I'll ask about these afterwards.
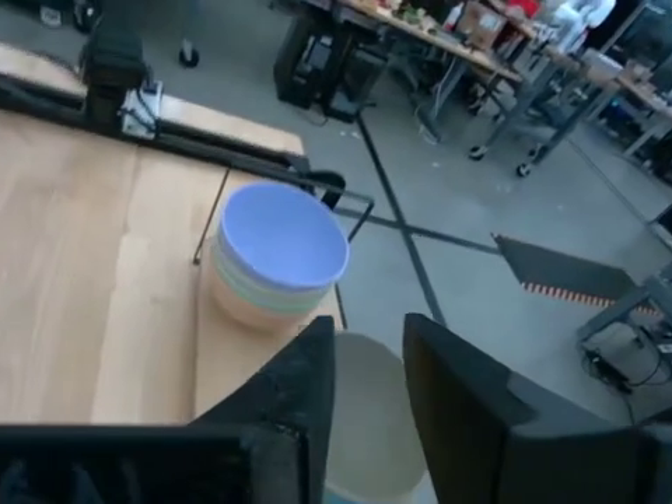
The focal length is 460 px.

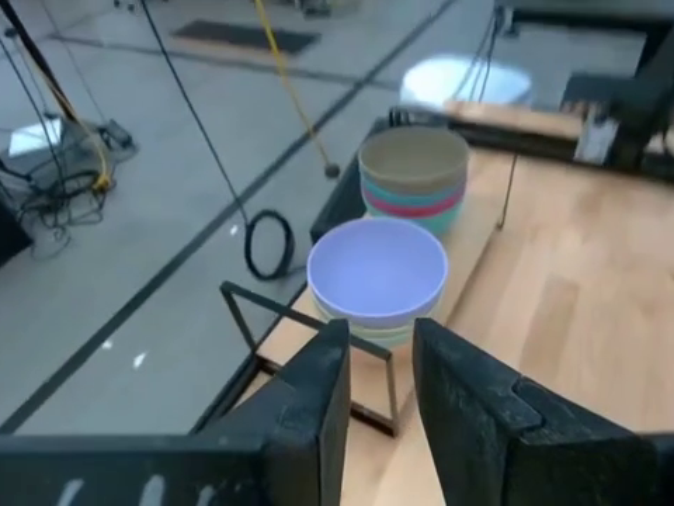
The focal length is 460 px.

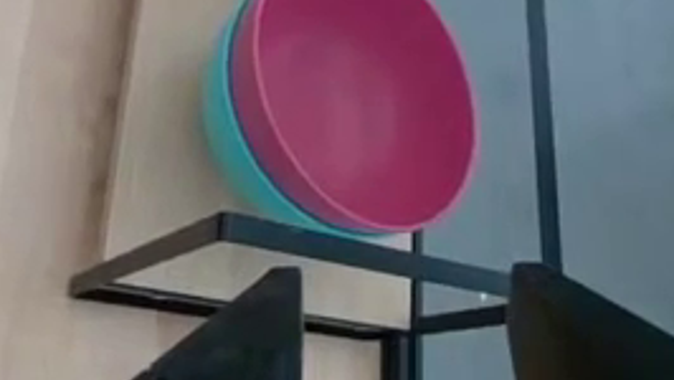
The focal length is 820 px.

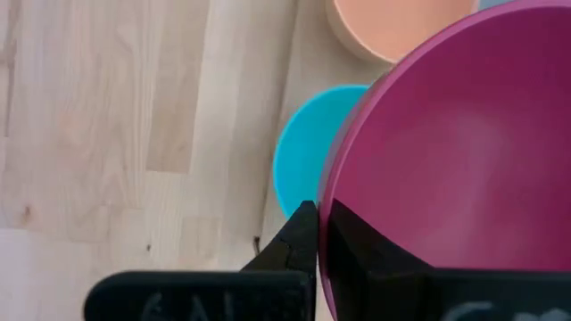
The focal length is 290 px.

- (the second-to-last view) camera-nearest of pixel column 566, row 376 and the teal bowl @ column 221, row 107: Pixel column 566, row 376
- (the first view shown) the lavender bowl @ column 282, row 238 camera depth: 1.7 feet
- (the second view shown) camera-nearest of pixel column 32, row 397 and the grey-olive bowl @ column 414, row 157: The grey-olive bowl @ column 414, row 157
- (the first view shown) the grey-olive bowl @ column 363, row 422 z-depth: 1.3 feet
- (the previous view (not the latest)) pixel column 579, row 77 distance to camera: 7.2 feet
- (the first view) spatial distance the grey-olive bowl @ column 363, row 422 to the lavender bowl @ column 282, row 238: 0.7 feet
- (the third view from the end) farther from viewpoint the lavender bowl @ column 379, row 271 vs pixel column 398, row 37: Pixel column 398, row 37
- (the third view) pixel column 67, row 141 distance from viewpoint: 1.5 feet
